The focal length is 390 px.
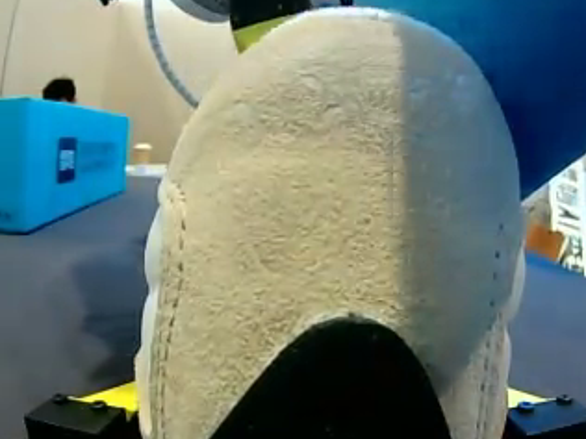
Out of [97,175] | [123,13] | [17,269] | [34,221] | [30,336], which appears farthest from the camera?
[123,13]

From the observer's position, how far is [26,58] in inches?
73.69

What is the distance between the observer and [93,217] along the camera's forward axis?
457mm

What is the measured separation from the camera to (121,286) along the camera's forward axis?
255 millimetres

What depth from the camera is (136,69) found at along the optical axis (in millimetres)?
2356

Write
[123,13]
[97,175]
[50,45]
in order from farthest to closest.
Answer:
[123,13] → [50,45] → [97,175]

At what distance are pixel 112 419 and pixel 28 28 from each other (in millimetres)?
2675

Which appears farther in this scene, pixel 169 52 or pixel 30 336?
pixel 169 52

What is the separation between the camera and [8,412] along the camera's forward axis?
109 millimetres

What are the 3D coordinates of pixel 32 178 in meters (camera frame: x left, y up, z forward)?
(0.275, 0.044, 0.347)

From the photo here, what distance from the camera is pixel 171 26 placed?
7.563 ft

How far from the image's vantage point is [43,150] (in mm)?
364

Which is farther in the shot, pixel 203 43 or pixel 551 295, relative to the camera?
pixel 203 43

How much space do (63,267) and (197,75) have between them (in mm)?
2291

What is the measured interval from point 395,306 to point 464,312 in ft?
0.040

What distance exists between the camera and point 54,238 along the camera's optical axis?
34.9cm

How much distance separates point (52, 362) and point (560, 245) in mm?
1950

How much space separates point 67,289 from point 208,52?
236.9 centimetres

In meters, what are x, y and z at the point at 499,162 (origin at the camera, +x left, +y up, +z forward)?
(-0.034, 0.010, 0.058)

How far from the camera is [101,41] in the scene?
2.316 metres

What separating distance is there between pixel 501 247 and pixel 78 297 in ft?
0.806

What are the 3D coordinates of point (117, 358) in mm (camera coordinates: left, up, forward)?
(85, -66, 167)

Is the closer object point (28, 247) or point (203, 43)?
point (28, 247)
